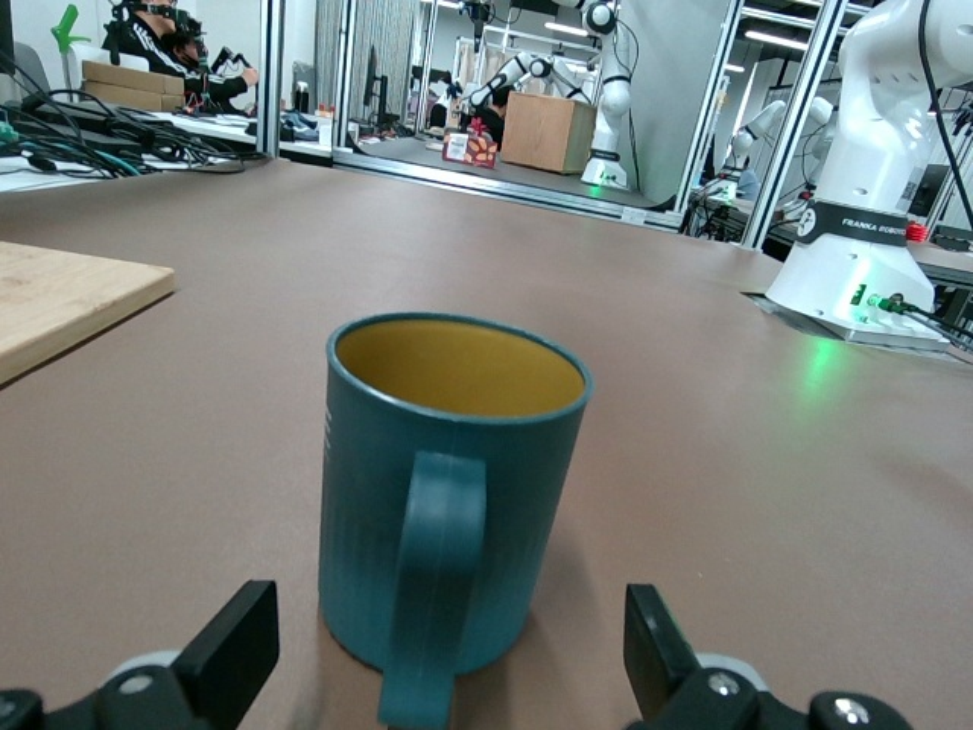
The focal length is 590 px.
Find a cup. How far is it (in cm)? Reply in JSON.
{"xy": [453, 418], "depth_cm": 14.0}
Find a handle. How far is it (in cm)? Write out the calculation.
Location: (441, 546)
Edges: (396, 586), (469, 599)
Size in the image = √((469 - 396)² + (599 - 586)²) = 74 px
Physical size ≈ 1.7 cm
Distance = focal length · physical size / size in the image = 590 · 1.7 / 74 = 13.6 cm
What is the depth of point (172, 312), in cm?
41.6
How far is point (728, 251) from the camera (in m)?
1.262
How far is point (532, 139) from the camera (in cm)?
266.2
